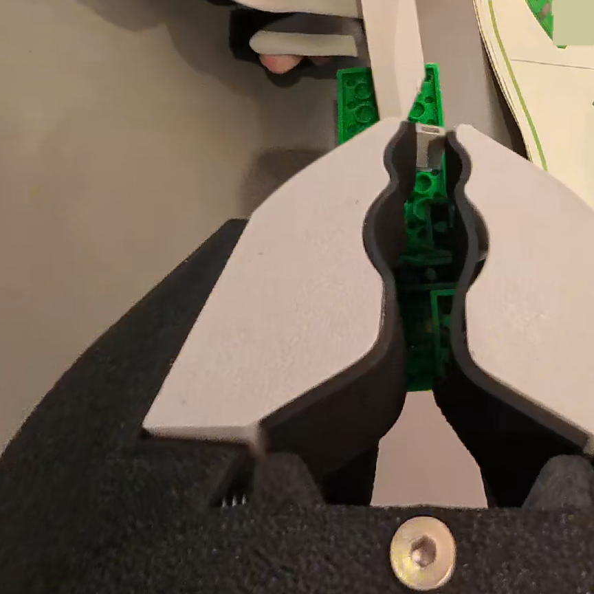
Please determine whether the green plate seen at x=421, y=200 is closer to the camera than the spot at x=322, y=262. No
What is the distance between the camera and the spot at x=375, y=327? About 8 centimeters
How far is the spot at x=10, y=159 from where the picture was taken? About 20 centimeters
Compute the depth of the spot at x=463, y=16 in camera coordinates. About 24 centimeters
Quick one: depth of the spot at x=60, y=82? About 21 centimeters
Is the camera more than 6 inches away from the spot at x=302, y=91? Yes
